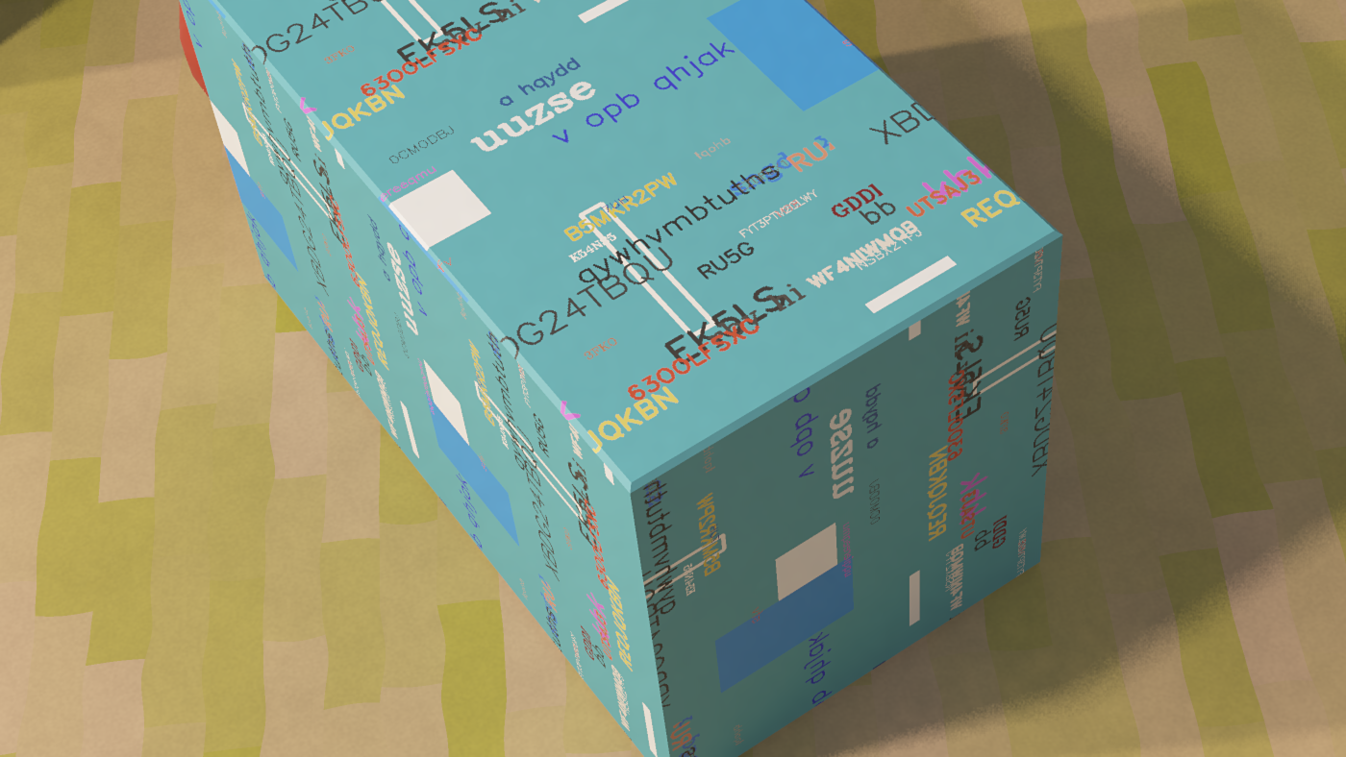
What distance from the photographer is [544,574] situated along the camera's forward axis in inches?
15.13

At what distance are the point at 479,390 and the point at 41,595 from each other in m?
0.099

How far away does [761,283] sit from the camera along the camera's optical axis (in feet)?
1.118

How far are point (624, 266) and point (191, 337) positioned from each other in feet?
0.427

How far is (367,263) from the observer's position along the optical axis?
1.252 ft

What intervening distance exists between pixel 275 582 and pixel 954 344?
0.130 meters

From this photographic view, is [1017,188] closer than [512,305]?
No

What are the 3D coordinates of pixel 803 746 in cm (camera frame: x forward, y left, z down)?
(38.8, -2.0, 5.6)

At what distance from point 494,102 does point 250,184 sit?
75 mm

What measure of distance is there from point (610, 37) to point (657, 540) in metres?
0.081

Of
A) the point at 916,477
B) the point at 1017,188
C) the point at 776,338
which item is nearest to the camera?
the point at 776,338

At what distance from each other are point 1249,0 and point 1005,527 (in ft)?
0.469

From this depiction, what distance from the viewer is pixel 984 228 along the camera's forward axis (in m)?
0.344

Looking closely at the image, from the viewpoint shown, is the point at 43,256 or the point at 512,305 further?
the point at 43,256

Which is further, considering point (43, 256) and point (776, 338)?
point (43, 256)

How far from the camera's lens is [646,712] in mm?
373

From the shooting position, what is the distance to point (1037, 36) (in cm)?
47.8

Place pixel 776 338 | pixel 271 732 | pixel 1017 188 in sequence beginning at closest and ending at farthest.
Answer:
pixel 776 338 < pixel 271 732 < pixel 1017 188

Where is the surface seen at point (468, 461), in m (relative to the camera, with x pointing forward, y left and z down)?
(0.390, 0.031, 0.013)

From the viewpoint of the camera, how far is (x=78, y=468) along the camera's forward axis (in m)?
0.432

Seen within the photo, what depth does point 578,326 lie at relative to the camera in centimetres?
33.8

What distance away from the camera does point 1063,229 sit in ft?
1.471

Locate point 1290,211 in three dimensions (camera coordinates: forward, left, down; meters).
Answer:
(0.447, -0.109, -0.029)
